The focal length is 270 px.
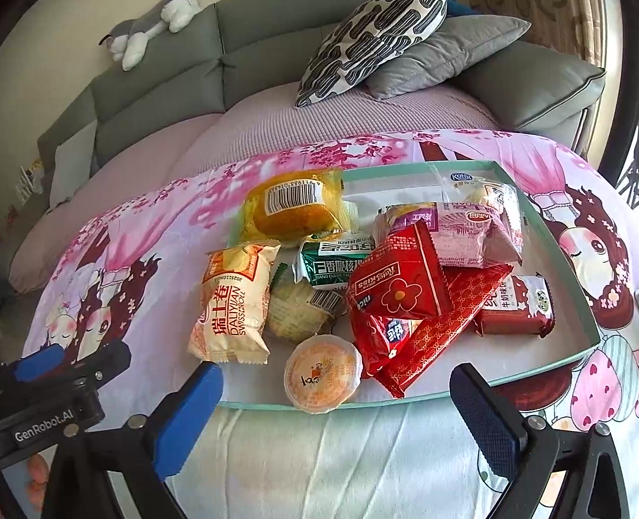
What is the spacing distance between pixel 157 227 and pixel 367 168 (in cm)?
31.8

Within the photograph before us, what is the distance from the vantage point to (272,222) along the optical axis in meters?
0.228

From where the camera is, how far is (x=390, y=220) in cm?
18.5

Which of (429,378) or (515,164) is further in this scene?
(515,164)

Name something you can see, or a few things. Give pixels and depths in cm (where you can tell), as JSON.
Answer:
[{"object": "plush toy", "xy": [150, 18]}, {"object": "green pack", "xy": [336, 259], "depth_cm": 18.8}, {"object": "yellow cake pack", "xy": [295, 212], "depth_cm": 21.6}, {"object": "grey sofa", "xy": [160, 89], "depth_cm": 83.9}, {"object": "pink pack", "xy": [467, 236], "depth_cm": 15.2}, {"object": "cream Swiss-roll pack", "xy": [234, 303], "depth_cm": 16.8}]

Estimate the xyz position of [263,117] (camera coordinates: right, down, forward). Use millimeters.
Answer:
(-124, -313, 536)

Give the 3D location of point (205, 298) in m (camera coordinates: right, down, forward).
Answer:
(-0.082, 0.026, 0.182)

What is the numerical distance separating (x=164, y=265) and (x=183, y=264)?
0.036 meters

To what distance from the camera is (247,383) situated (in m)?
0.186

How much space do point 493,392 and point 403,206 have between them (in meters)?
0.140

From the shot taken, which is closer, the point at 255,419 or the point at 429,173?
the point at 255,419

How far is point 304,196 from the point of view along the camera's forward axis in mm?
208

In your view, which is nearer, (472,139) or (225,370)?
(225,370)

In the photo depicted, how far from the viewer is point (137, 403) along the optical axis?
0.192 meters

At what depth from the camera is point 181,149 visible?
2.257 ft

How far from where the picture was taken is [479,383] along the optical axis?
0.254ft

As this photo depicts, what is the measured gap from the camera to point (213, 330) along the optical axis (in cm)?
16.3

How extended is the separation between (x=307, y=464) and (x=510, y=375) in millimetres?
149
